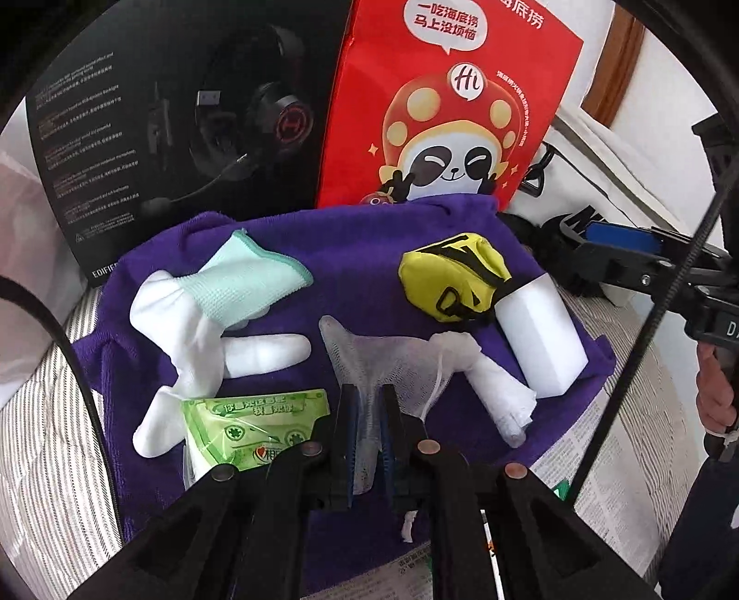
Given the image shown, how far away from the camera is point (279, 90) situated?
4.89 inches

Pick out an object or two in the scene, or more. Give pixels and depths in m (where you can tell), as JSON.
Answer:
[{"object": "thin mesh bag", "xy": [370, 356]}, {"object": "glove", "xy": [217, 305], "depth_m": 0.128}, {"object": "green tissue pack", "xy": [250, 425], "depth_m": 0.111}, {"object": "purple towel", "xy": [351, 240], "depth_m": 0.215}]

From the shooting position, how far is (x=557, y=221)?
0.877 ft

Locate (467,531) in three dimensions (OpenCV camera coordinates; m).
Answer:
(0.022, 0.045, 0.045)

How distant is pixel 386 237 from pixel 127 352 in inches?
8.02

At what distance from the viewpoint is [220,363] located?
132mm

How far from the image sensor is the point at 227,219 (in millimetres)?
177

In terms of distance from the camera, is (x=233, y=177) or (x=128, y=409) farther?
(x=233, y=177)

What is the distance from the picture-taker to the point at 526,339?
17.2cm

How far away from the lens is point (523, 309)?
0.552ft

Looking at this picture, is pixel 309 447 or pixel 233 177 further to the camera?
pixel 233 177

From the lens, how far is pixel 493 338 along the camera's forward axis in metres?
0.201

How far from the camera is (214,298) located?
12.6cm

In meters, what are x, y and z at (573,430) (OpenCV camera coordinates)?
(0.170, 0.090, 0.171)

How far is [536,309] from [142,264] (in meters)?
0.264

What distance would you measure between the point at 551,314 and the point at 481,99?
180mm

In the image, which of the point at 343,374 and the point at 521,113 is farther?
the point at 521,113

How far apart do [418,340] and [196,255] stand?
151 millimetres
